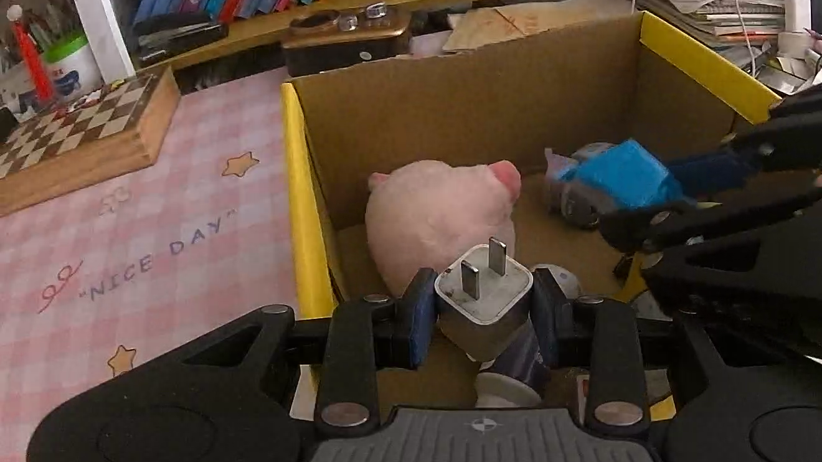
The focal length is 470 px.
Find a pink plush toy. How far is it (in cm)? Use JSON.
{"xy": [430, 211], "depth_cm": 21.4}
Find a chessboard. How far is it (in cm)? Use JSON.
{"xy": [112, 132], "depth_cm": 34.5}
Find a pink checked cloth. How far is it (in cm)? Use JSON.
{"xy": [174, 248], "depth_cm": 29.8}
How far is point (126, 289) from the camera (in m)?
0.263
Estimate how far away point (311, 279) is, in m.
0.136
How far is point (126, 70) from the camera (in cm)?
43.9
